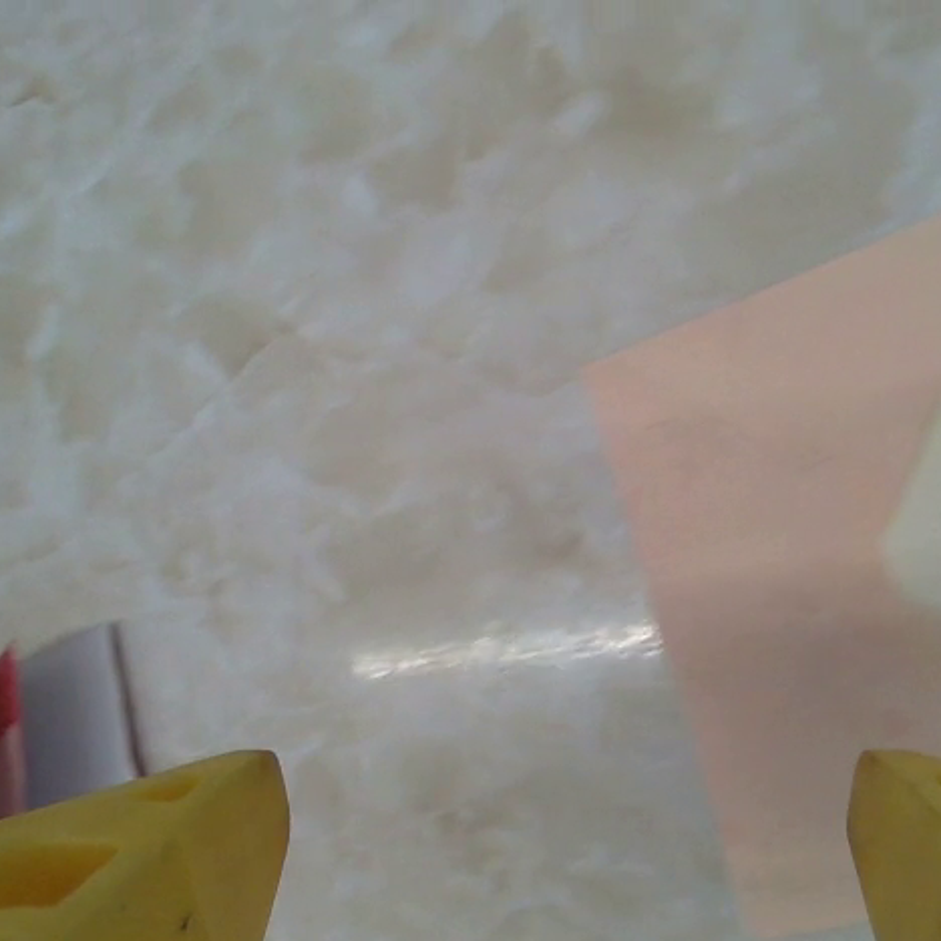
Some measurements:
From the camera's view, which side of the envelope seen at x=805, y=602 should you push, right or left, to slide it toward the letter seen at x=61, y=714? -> Right
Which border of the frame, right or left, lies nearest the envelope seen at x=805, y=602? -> Right
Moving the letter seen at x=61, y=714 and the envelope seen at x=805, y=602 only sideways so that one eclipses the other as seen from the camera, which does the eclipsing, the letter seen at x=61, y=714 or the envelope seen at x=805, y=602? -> The envelope
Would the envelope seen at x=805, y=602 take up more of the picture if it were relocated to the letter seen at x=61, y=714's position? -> No
